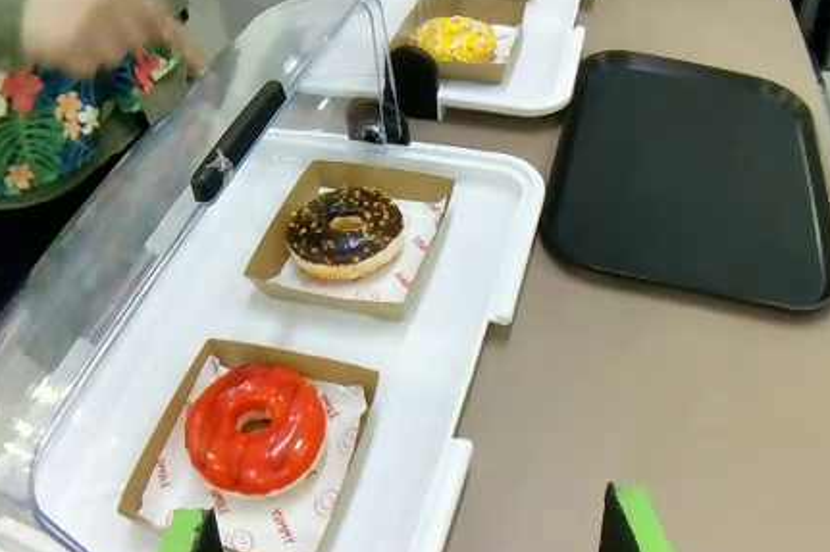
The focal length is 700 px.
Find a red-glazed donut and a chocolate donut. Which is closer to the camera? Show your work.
Red-glazed donut: pixel (262, 462), depth ≈ 41.5 cm
Chocolate donut: pixel (347, 231), depth ≈ 54.5 cm
Depths: 41.5 < 54.5
Closer to the camera: red-glazed donut
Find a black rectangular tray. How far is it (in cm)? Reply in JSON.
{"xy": [686, 187], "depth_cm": 57.9}
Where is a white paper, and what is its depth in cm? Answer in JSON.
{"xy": [278, 529], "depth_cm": 41.8}
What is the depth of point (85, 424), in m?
0.491
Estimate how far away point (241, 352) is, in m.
0.481
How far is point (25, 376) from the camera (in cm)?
29.3
